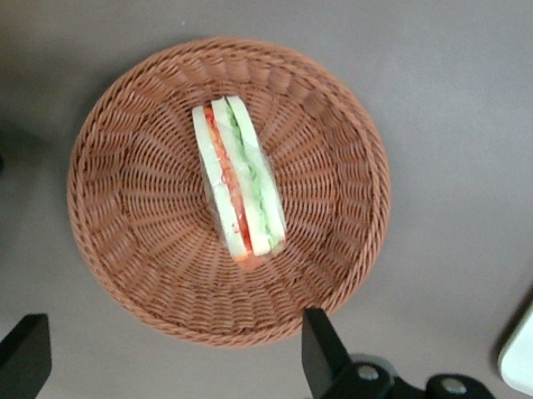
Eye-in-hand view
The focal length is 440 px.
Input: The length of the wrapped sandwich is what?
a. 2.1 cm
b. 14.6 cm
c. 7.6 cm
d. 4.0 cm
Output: b
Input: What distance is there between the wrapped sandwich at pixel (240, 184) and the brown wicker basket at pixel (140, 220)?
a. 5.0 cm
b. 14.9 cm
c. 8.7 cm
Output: b
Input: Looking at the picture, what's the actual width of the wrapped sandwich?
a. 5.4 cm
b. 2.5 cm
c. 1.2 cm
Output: a
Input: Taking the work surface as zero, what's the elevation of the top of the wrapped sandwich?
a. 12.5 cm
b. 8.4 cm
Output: a
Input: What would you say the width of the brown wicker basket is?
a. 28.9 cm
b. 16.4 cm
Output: a
